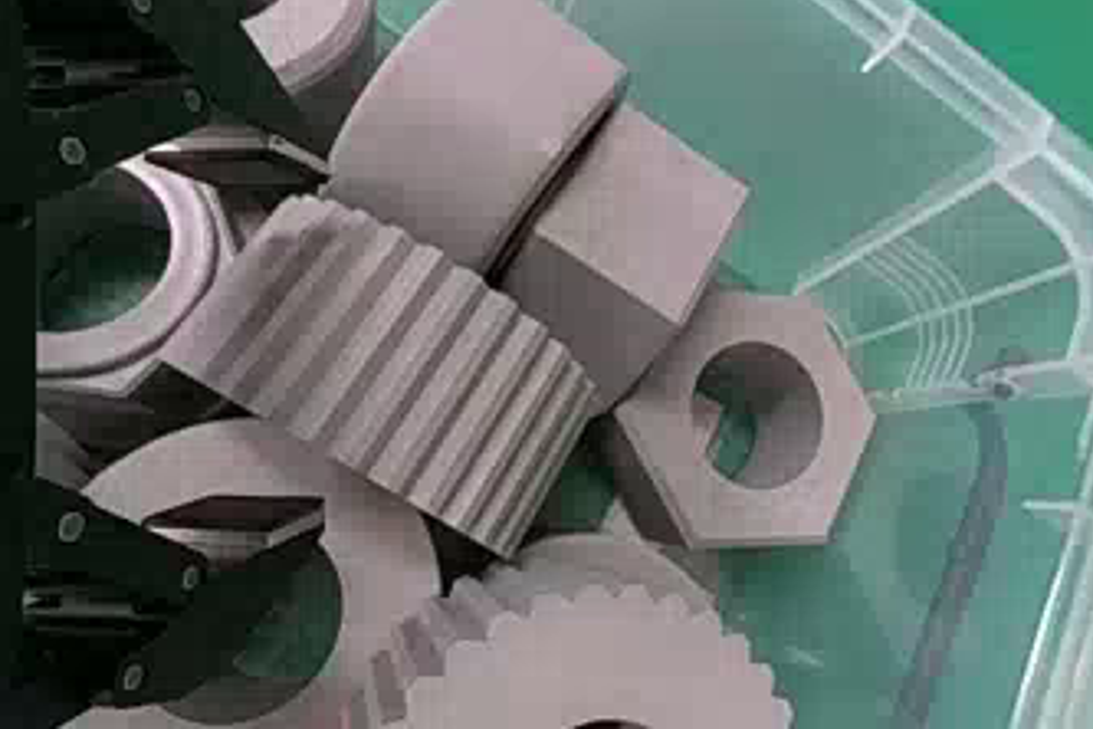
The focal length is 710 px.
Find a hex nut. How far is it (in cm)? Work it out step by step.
Pixel: (756, 339)
Edges: (740, 293), (740, 546)
Size in pixels = 546 - 293 = 253 px
Actual size ≈ 8.4 cm
Depth = focal length · actual size / size in pixels = 710 · 8.4 / 253 = 23.6 cm
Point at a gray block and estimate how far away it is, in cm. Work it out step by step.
Pixel: (608, 274)
Edges: (546, 211), (691, 314)
Size in pixels = √((691 - 546)² + (314 - 211)²) = 178 px
Actual size ≈ 4.8 cm
Depth = focal length · actual size / size in pixels = 710 · 4.8 / 178 = 19.1 cm
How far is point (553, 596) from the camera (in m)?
0.15
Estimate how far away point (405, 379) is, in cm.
15.6
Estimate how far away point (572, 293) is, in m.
0.19
